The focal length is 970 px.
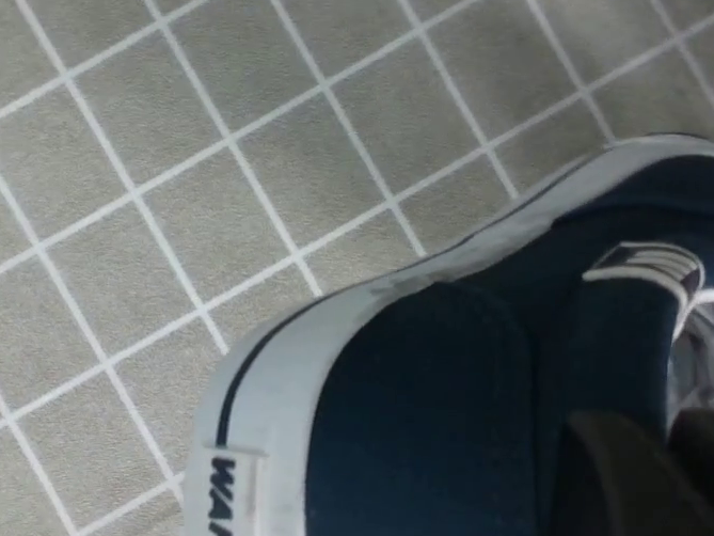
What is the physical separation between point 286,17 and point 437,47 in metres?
0.055

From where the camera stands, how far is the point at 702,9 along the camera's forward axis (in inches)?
14.16

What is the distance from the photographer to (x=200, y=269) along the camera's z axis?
343 millimetres

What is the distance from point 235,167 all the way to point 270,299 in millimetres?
49

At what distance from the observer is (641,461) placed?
3.79 inches

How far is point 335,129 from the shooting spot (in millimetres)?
348

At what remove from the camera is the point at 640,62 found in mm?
357

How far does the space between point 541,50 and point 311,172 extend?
9.3cm

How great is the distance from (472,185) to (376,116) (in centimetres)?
4.2

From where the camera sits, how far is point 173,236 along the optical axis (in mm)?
342

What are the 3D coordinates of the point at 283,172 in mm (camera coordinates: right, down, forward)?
(-26, -34, 346)

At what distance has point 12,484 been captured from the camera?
33.6cm

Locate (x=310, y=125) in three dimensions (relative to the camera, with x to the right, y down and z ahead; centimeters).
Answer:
(-1.7, -5.1, 34.7)

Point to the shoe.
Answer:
(426,415)

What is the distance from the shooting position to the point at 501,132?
0.353m
